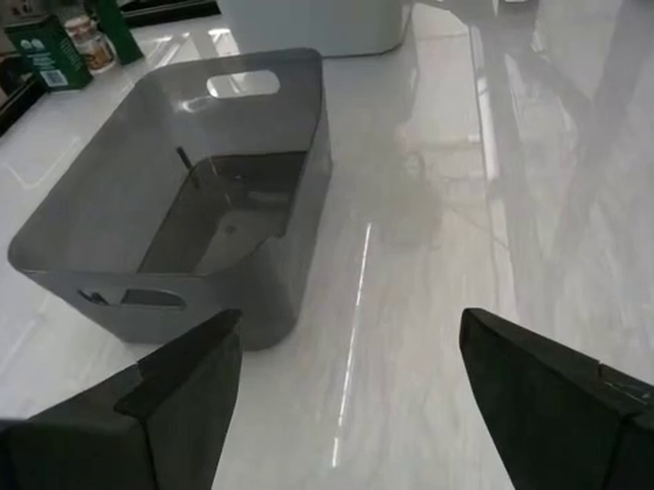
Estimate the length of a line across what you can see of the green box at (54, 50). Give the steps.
Physical span ≈ 5.7 cm
Edges: (30, 65), (70, 41)
Apparent span = sqrt((70 - 30)^2 + (65 - 41)^2) = 47 px
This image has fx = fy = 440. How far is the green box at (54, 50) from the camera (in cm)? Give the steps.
Distance from the camera = focal length * physical span / apparent span = 440 * 5.7 / 47 = 53.4 cm
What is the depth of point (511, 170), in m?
0.304
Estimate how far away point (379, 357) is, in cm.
23.4
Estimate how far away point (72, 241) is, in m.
0.257
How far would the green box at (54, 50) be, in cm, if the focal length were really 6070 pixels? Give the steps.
Distance from the camera = focal length * physical span / apparent span = 6070 * 5.7 / 47 = 736.1 cm
